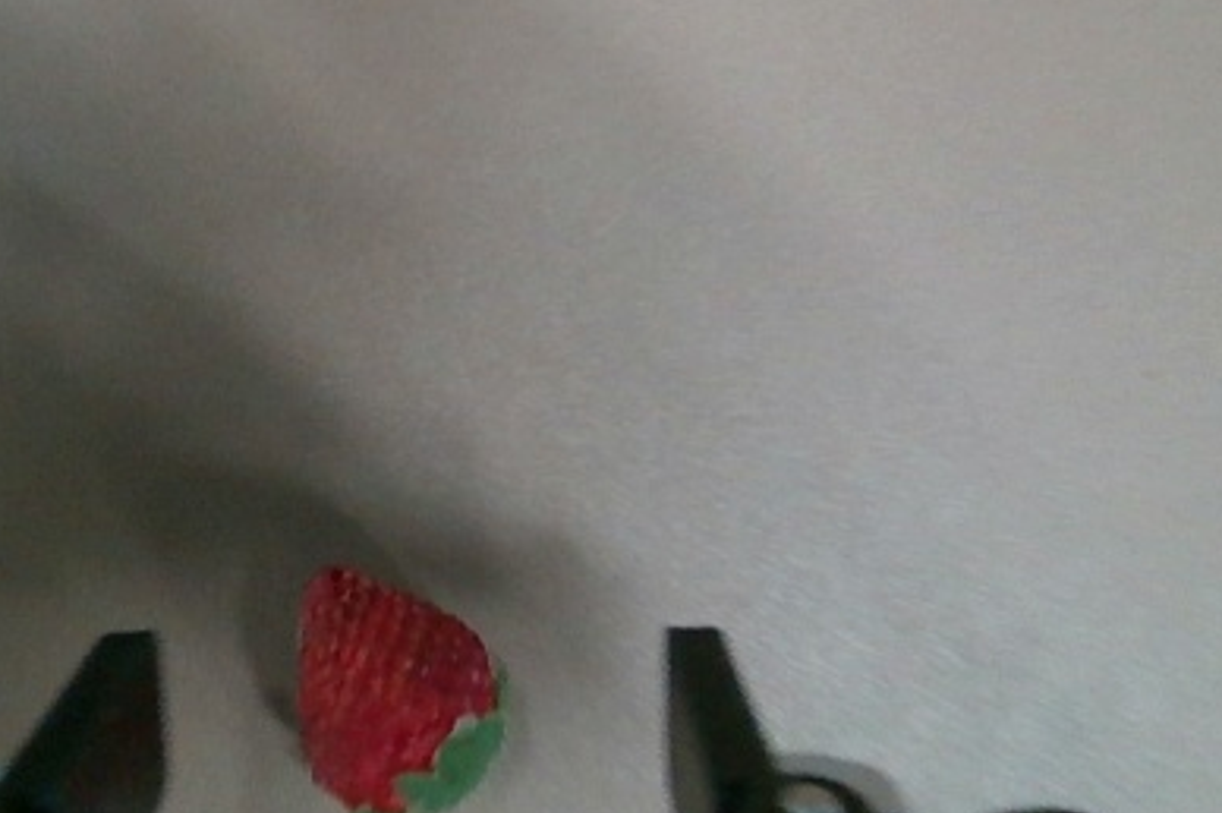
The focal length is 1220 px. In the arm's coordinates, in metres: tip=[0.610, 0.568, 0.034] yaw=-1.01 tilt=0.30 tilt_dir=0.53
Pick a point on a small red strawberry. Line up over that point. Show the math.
Small red strawberry: pixel (395, 701)
Spot straight below the gripper: (418, 656)
Offset right in the image ≈ -0.003 m
Offset up in the image ≈ -0.005 m
Image right, in the arm's axes = (cos(yaw), sin(yaw)) = (cos(-1.01), sin(-1.01)) = (0.532, -0.847)
Image up, in the arm's axes = (-sin(yaw), cos(yaw)) = (0.847, 0.532)
Move = offset right · image right + offset up · image up = -0.003 · (0.532, -0.847) + (-0.005) · (0.847, 0.532) = (-0.006, 0.000) m
New position = tip + move = (0.610, 0.568) + (-0.006, 0.000) = (0.604, 0.568) m
Length of the move = √((-0.006)² + 0.000²) = 0.006 m
Lined up already (within 0.02 m)? 0.006 < 0.02, so yes
